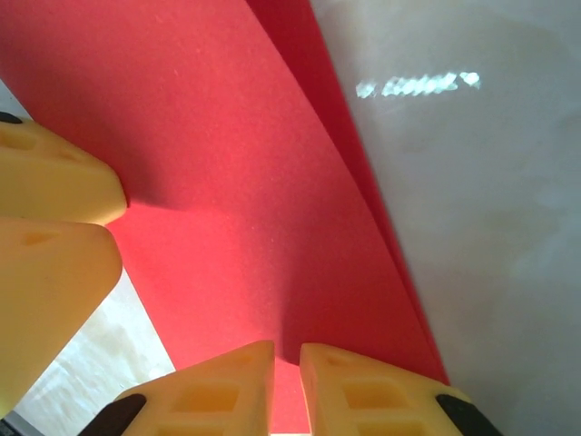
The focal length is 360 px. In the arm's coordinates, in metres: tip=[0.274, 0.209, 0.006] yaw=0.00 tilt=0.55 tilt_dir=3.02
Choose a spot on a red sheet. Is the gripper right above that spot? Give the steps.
Red sheet: at (249, 235)
Spot straight below the gripper: (293, 356)
Gap right in the image ≈ -0.010 m
Gap up in the image ≈ 0.034 m
Image right, in the arm's axes = (cos(yaw), sin(yaw)) = (cos(0.00), sin(0.00)) = (1.000, 0.000)
Image up, in the arm's axes = (-sin(yaw), cos(yaw)) = (0.000, 1.000)
Move = gap right × image right + gap up × image up = -0.010 × (1.000, 0.000) + 0.034 × (0.000, 1.000) = (-0.010, 0.034) m
New position = tip + move = (0.274, 0.209) + (-0.010, 0.034) = (0.264, 0.243) m
Length of the move = √((-0.010)² + 0.034²) = 0.035 m
Lined up (within 0.02 m)? 0.035 ≥ 0.02, so no
